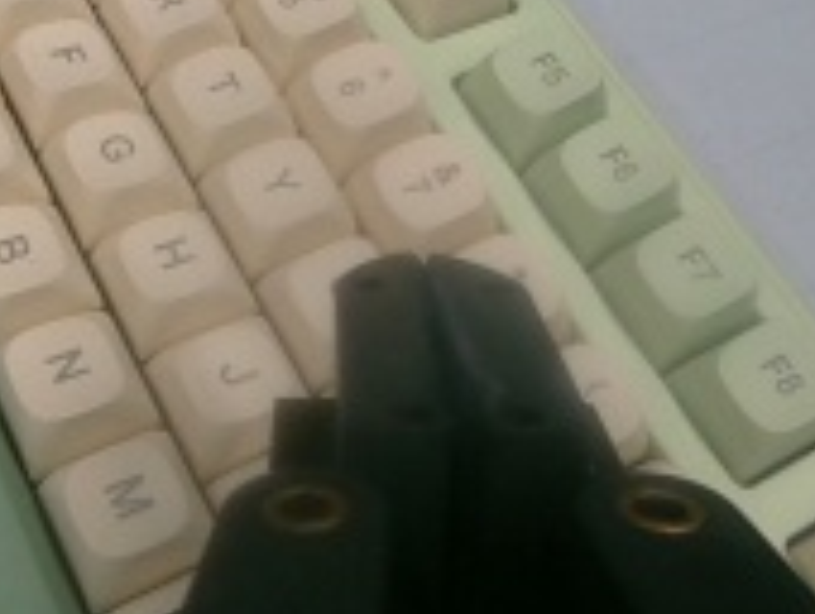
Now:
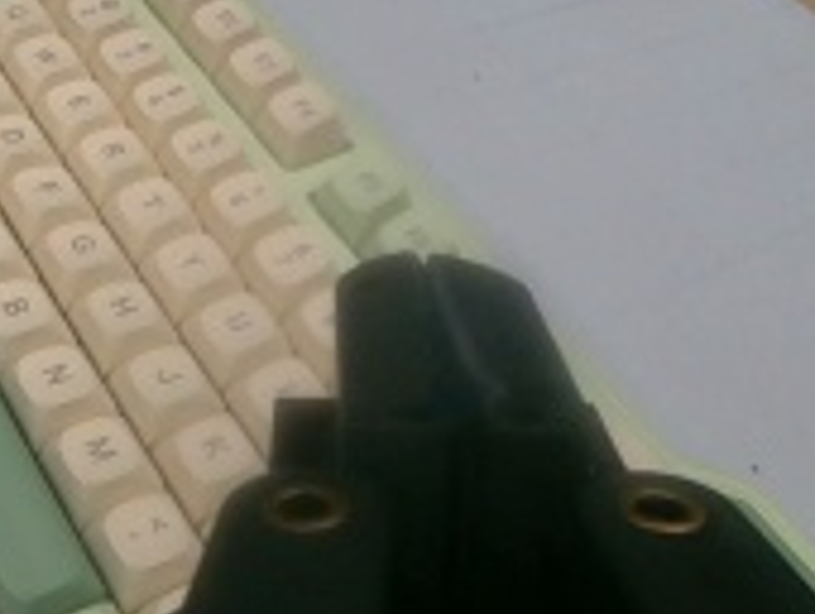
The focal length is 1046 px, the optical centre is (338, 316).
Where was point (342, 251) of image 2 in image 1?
[504, 175]
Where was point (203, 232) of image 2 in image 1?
[299, 137]
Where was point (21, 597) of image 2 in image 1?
out of view
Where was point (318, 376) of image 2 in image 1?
hidden
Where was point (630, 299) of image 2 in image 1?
out of view
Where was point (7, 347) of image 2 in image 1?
out of view
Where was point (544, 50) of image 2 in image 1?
out of view
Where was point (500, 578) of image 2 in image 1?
on the gripper
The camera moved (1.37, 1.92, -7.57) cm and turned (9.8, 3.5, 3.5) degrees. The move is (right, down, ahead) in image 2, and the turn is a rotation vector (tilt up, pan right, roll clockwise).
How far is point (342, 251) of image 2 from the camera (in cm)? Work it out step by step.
In image 1: (504, 175)
Lens distortion: small
Without the rotation = (504, 175) rotated by (-9.8, -3.5, -3.5) degrees = (434, 347)
Shift in y = 347 - 251 = 96 px
Pixels from centre = 347 - 316 = 31 px
Depth = (focal length × move down - pixels from centre × move ahead) / shift = (1046 × 1.92 - 31 × (-7.57)) / 96 = (2008.32 - (-234.67)) / 96 = 2242.99 / 96 = 23.4 cm
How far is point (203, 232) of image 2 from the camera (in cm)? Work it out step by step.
In image 1: (299, 137)
Lens distortion: small
Without the rotation = (299, 137) rotated by (-9.8, -3.5, -3.5) degrees = (230, 322)
Shift in y = 322 - 232 = 90 px
Pixels from centre = 322 - 316 = 6 px
Depth = (focal length × move down - pixels from centre × move ahead) / shift = (1046 × 1.92 - 6 × (-7.57)) / 90 = (2008.32 - (-45.42)) / 90 = 2053.74 / 90 = 22.8 cm
